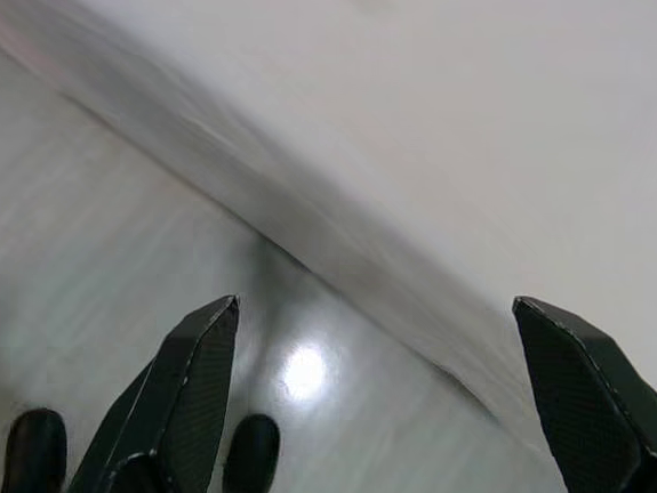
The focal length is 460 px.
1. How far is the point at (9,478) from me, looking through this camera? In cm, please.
Approximately 56.3 cm.
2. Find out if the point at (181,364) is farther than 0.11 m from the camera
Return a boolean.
False
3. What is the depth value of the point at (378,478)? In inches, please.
Approximately 25.5 in.
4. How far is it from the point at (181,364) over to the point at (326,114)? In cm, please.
Approximately 17.1 cm.
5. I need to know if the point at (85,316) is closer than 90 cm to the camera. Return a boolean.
True
